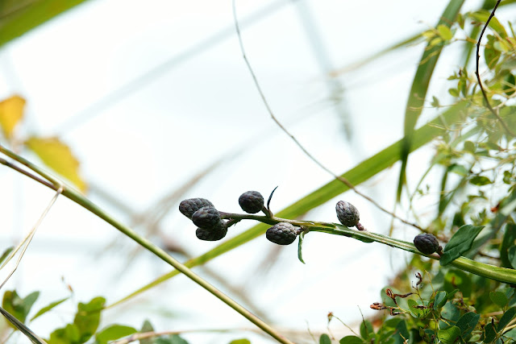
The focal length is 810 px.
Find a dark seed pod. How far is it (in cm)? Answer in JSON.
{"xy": [193, 206], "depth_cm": 27.4}
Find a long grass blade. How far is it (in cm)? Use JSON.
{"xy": [324, 191], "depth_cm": 37.7}
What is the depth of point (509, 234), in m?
0.326
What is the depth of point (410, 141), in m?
0.365
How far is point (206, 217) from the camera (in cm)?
26.0
